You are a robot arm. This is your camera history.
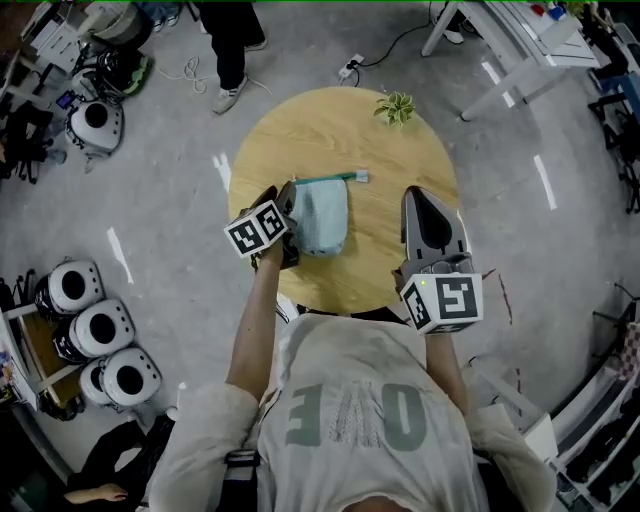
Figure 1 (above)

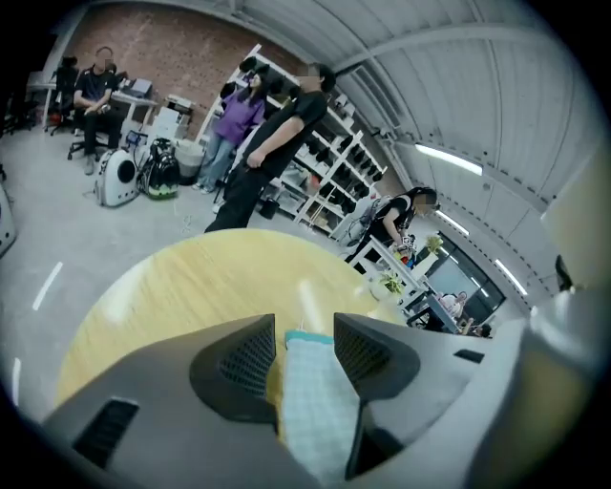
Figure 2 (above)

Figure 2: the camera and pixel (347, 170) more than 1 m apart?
Yep

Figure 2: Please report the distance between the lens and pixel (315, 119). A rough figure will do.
Approx. 0.7 m

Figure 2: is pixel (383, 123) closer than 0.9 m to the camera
Nope

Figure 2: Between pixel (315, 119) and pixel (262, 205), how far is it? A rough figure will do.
Approx. 1.7 m

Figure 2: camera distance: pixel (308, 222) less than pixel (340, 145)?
Nope

